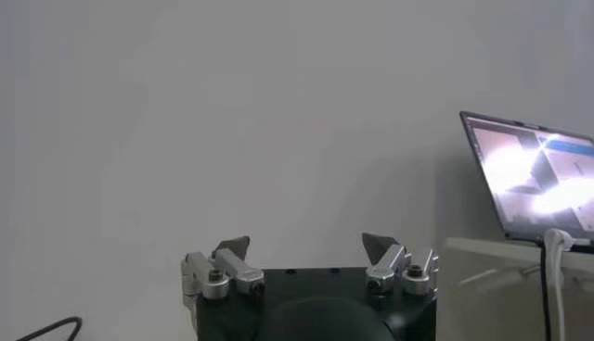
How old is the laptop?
Can't tell from the photo.
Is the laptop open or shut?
The laptop is open.
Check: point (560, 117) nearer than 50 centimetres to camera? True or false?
False
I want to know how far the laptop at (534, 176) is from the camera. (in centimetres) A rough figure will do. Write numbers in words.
Fifty-seven centimetres
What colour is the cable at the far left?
Black.
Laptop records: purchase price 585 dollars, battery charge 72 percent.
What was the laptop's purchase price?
The laptop's purchase price was 585 dollars.
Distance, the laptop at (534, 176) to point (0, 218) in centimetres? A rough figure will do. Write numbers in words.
Ninety centimetres
